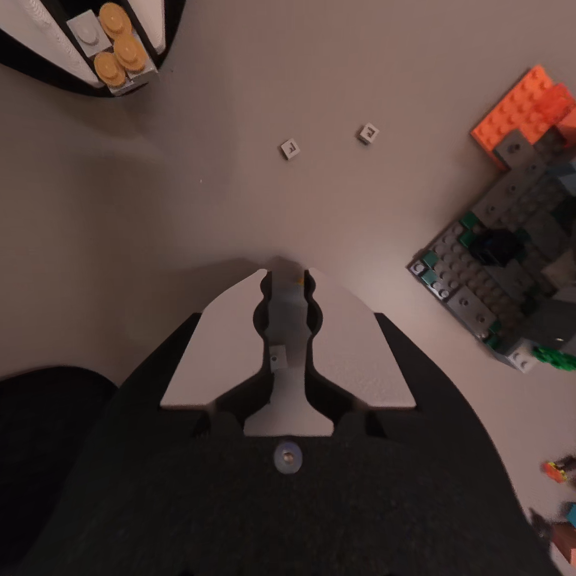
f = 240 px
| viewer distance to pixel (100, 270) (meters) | 0.152 |
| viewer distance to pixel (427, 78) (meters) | 0.140 |
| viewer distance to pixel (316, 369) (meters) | 0.072 |
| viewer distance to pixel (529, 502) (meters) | 0.187 |
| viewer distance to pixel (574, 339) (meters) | 0.131 |
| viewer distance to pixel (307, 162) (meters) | 0.146 |
